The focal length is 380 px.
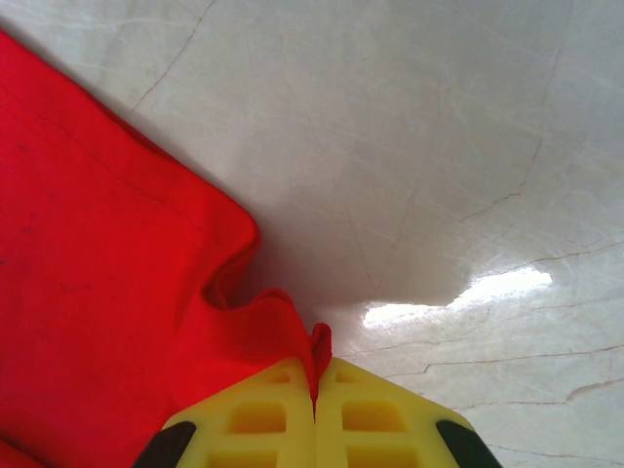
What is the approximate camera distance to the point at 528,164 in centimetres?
7.5

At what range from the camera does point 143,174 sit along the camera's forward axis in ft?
0.338

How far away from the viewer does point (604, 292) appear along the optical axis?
0.081 m

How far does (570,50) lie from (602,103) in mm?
11

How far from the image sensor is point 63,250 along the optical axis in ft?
0.409

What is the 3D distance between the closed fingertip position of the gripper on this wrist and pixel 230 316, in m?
0.029

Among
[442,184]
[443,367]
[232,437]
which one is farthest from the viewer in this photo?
[443,367]

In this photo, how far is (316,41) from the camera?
0.077m

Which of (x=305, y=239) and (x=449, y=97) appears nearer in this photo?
(x=449, y=97)

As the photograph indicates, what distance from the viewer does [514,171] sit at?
2.99 inches

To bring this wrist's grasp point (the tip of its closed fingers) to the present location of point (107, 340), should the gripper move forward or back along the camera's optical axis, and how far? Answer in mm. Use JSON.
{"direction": "forward", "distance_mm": 46}

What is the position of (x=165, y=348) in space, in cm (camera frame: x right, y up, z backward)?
(-4.9, -3.9, -13.0)

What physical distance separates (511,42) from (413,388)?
3.57 inches

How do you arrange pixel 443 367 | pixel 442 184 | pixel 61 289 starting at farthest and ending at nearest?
pixel 61 289 > pixel 443 367 > pixel 442 184

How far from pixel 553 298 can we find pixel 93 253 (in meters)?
0.129

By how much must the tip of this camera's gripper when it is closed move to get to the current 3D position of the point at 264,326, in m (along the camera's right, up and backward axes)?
(-0.013, 0.011, -0.010)

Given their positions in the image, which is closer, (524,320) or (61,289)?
(524,320)

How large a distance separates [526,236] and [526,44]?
3.8 cm

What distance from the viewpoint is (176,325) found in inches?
4.83

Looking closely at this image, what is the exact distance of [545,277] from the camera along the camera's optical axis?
0.084 m

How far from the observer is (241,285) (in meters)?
0.114

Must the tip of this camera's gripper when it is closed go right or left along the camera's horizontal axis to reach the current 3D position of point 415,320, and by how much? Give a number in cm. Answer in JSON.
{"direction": "right", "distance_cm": 2.7}

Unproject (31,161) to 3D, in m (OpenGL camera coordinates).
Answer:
(-0.081, 0.022, -0.112)

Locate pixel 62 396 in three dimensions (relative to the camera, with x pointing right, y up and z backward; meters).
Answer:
(-0.105, -0.069, -0.162)

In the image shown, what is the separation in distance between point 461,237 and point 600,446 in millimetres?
71

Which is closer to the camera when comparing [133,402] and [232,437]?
[232,437]
